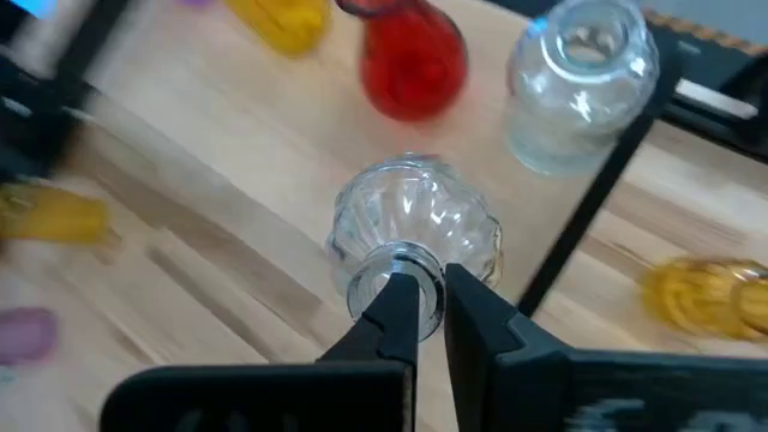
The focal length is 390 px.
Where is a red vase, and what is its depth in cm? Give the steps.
Position in the image: (414, 48)
Opposite edges: (361, 65), (459, 34)
Span in the image = sqrt((459 - 361)**2 + (65 - 34)**2) = 103 px
Real span ~ 6.0 cm
Distance from the camera = focal length * real span / span in the image = 390 * 6.0 / 103 = 22.7 cm
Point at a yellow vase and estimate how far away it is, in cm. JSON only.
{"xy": [289, 22], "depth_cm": 27.0}
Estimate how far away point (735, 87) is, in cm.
34.5
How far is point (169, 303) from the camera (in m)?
0.461
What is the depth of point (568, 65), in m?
0.163
